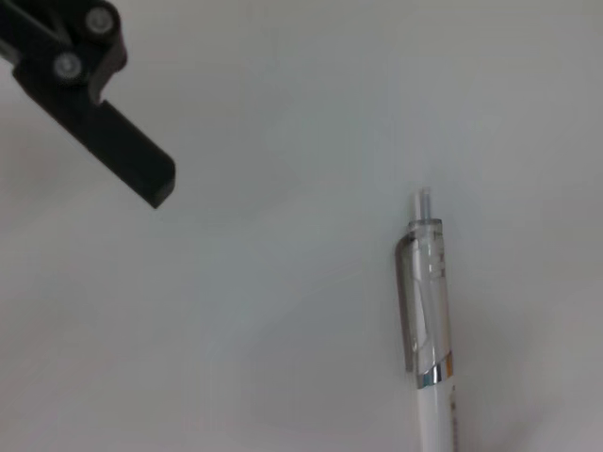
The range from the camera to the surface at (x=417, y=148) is 195 mm.
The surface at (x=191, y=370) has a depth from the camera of 187 mm.
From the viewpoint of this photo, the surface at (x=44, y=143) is 198 mm away.
